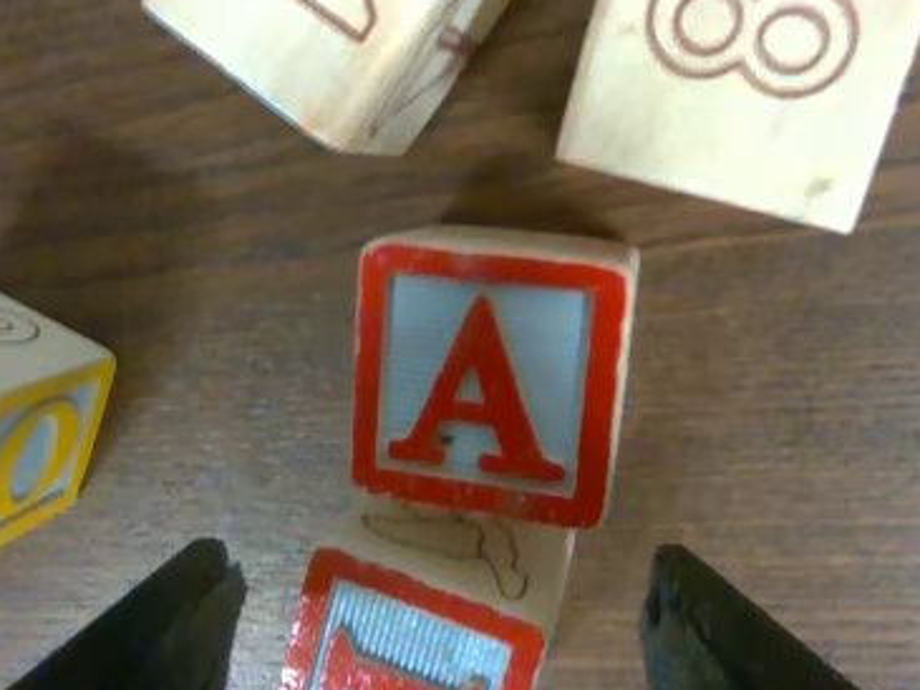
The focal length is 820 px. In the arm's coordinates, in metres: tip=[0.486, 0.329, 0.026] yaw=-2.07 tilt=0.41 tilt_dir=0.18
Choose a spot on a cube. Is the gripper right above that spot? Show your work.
Cube: pixel (487, 378)
Spot straight below the gripper: (432, 584)
Error right in the image ≈ 0.007 m
Error up in the image ≈ 0.025 m
Image right, in the arm's axes = (cos(yaw), sin(yaw)) = (cos(-2.07), sin(-2.07)) = (-0.479, -0.878)
Image up, in the arm's axes = (-sin(yaw), cos(yaw)) = (0.878, -0.479)
Move = error right · image right + error up · image up = 0.007 · (-0.479, -0.878) + 0.025 · (0.878, -0.479) = (0.019, -0.018) m
Target = tip + move = (0.486, 0.329) + (0.019, -0.018) = (0.505, 0.311) m
Distance to move = √(0.019² + (-0.018)²) = 0.026 m
Lined up (within 0.02 m)? 0.026 ≥ 0.02, so no
